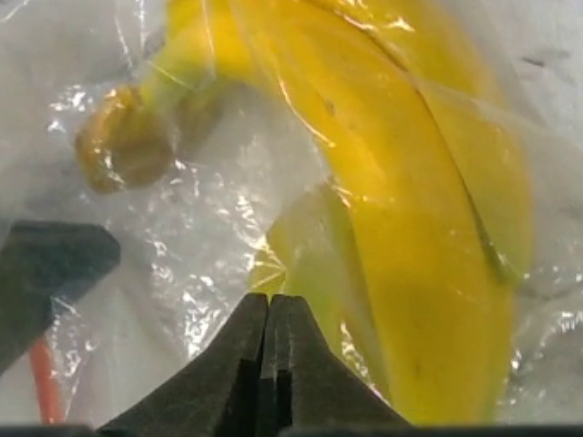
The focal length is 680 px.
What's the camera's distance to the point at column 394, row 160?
169 millimetres
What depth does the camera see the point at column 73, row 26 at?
286 millimetres
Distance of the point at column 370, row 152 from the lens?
169 millimetres
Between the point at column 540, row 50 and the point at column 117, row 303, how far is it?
179 millimetres
